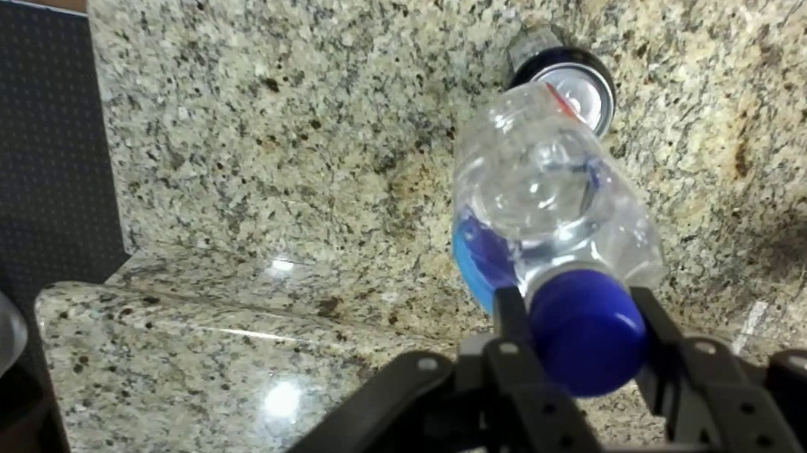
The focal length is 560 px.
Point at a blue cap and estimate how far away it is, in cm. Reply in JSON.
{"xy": [590, 331], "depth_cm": 14.1}
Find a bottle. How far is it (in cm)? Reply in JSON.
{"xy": [556, 237], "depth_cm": 17.4}
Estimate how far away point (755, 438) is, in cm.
9.1
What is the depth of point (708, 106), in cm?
43.5
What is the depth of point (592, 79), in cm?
30.8
